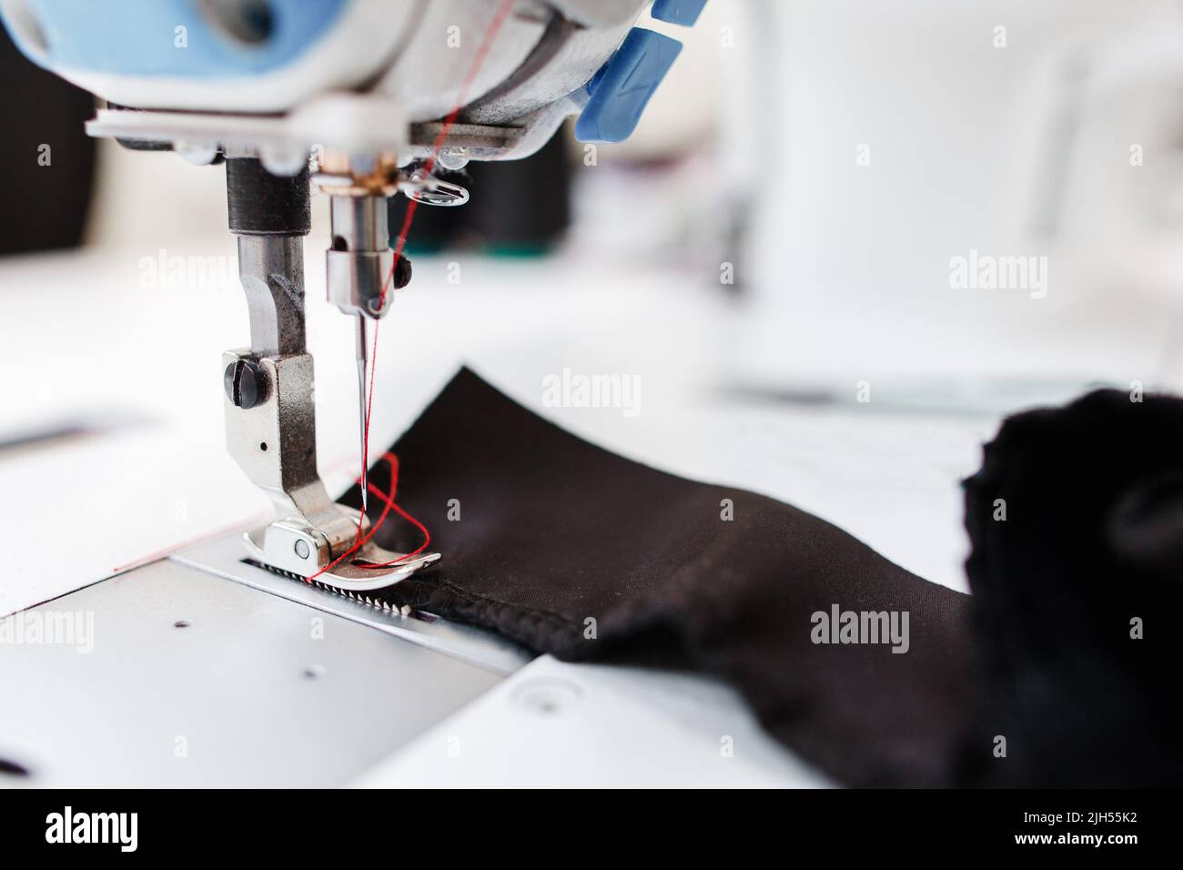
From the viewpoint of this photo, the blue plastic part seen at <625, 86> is 19 centimetres away.
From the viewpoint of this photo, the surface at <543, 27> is 17 centimetres away.
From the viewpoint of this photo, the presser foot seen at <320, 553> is 19 centimetres away.
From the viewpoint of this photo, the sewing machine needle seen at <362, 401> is 18 centimetres away.
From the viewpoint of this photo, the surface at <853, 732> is 15 centimetres away.
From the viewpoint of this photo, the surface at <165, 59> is 16 centimetres away.
